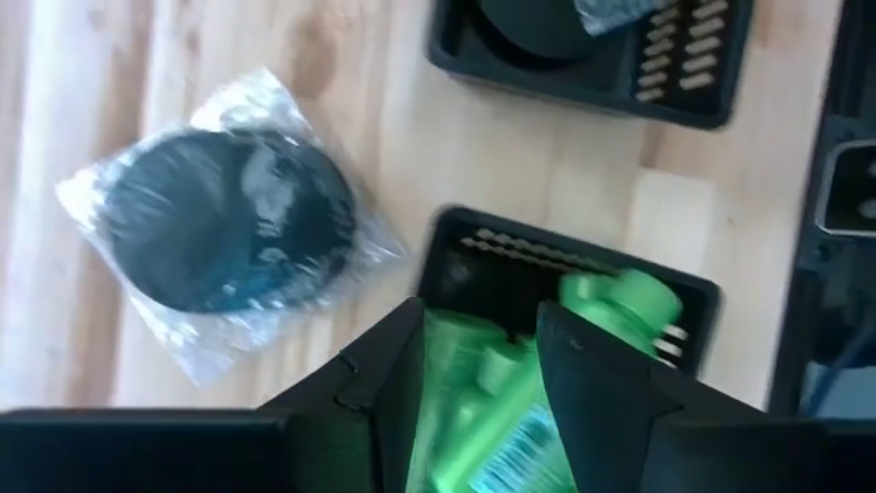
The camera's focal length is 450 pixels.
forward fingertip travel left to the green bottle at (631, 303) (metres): 0.04
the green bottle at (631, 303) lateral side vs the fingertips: right
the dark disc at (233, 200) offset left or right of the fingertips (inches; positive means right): -4
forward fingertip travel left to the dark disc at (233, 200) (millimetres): 78
